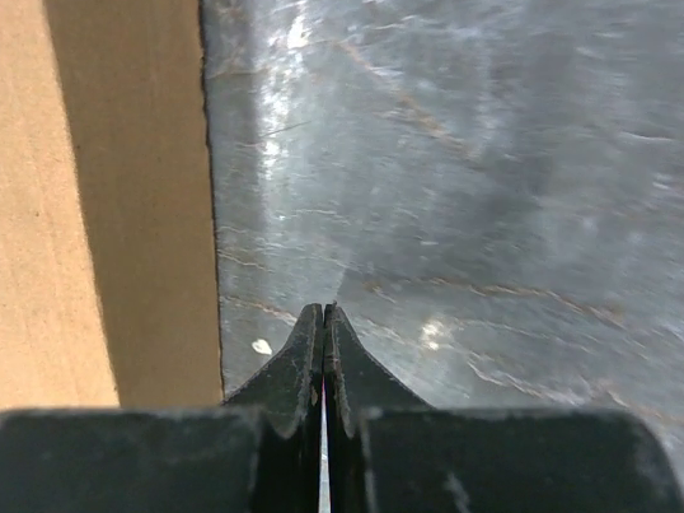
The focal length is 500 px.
Prompt: Tell me how far into the scene the box at (54, 180) sits, measured from the camera. Use millimeters. A rough figure will do.
Response: 108 millimeters

Prompt: Where along the depth axis is the surface at (631, 56), counting from the camera (millimeters)? A rough figure will do.
Response: 119 millimeters

Prompt: Is the surface at (557, 377) nearer the camera than the surface at (521, 85) is?
Response: no

Prompt: From where the camera is, is the surface at (285, 411) the more distant one compared to the surface at (523, 36)?
Response: no

